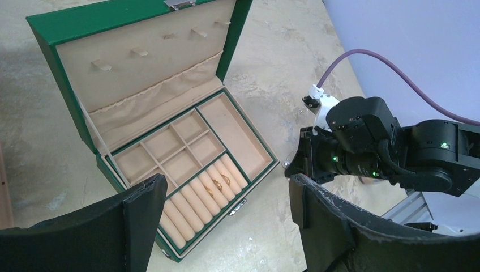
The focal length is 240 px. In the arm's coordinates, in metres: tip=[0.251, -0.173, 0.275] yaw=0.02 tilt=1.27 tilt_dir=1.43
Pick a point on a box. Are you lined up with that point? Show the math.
Box: pixel (138, 54)
Spot straight below the gripper: (156, 216)
Error right in the picture ≈ -0.065 m
Error up in the picture ≈ 0.142 m
Picture right, in the arm's axes = (cos(yaw), sin(yaw)) = (cos(0.02), sin(0.02)) = (1.000, 0.020)
Picture up, in the arm's axes = (-sin(yaw), cos(yaw)) = (-0.020, 1.000)
Move = error right × picture right + error up × picture up = -0.065 × (1.000, 0.020) + 0.142 × (-0.020, 1.000) = (-0.068, 0.141) m
Goal = tip + move = (0.251, -0.173) + (-0.068, 0.141) = (0.183, -0.032) m
Distance to move = √((-0.068)² + 0.141²) = 0.157 m
Lined up (within 0.02 m)? 0.157 ≥ 0.02, so no
